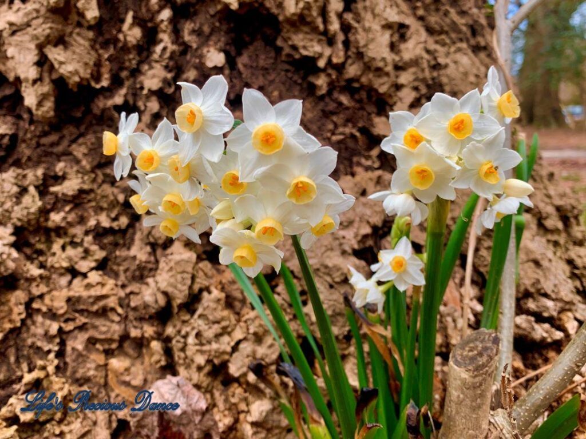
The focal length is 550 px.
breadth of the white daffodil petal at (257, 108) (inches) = 0.6
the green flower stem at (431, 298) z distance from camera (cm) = 29.8
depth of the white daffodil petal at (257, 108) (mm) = 227
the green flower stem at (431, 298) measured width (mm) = 9
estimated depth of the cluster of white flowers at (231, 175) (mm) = 235
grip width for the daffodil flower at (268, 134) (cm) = 3.4
